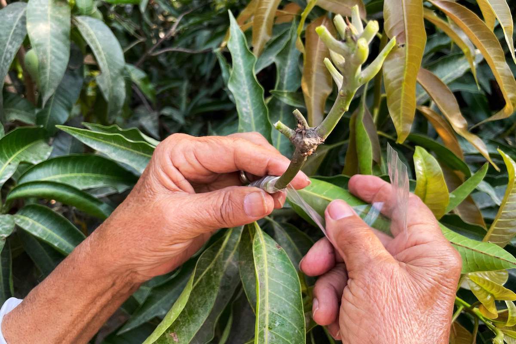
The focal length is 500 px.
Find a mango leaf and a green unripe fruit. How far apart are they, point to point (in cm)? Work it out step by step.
Mango leaf: pixel (287, 85), depth ≈ 46.2 cm
Green unripe fruit: pixel (31, 64), depth ≈ 46.2 cm
Offset across the image ≈ 23.7 cm
Depth offset = 46.2 - 46.2 = 0.0 cm
Distance = √(offset across the image² + depth offset²) = √(23.7² + 0.0²) = 23.7 cm
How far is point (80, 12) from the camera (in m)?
0.477
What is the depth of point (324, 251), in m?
0.380
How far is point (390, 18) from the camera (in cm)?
36.1
